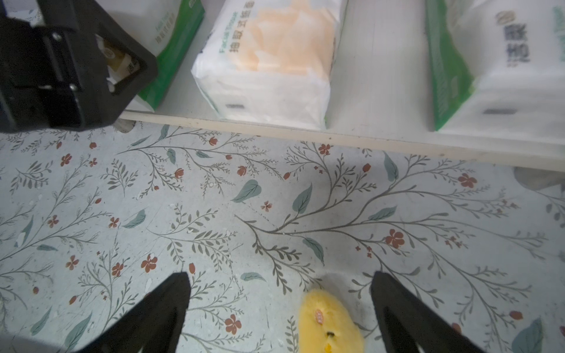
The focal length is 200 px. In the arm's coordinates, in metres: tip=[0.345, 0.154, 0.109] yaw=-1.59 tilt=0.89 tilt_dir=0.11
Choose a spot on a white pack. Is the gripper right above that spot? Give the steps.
White pack: at (262, 69)
Where the gripper would land: (297, 276)
Error right in the picture ≈ -0.007 m
Error up in the picture ≈ 0.105 m
Picture right, in the arm's axes = (cos(yaw), sin(yaw)) = (cos(-1.59), sin(-1.59)) = (-0.019, -1.000)
Picture up, in the arm's axes = (-sin(yaw), cos(yaw)) = (1.000, -0.019)
Move = error right · picture right + error up · picture up = -0.007 · (-0.019, -1.000) + 0.105 · (1.000, -0.019) = (0.105, 0.005) m
Target = tip + move = (0.345, 0.154) + (0.105, 0.005) = (0.450, 0.159) m
Distance to move = √(0.105² + 0.005²) = 0.105 m
Lined up (within 0.02 m)? 0.105 ≥ 0.02, so no
